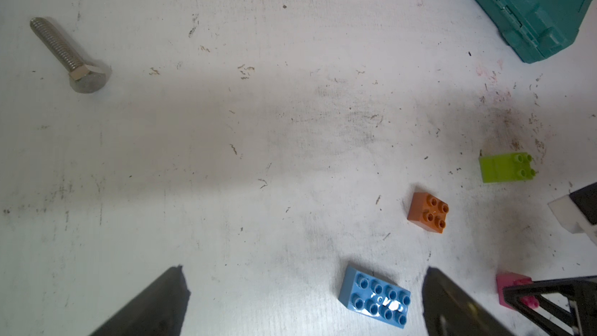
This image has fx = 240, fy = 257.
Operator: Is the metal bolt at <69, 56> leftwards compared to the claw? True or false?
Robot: True.
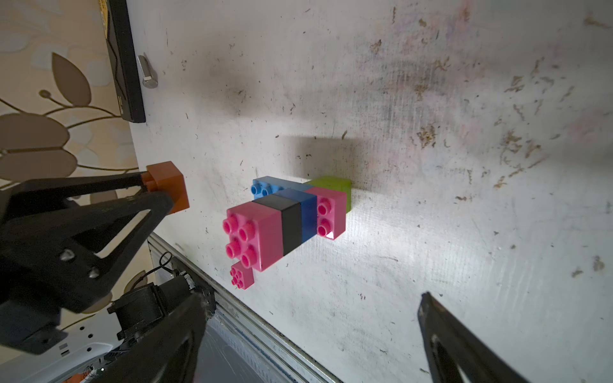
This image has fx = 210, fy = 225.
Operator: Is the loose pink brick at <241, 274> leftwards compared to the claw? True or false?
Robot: True.
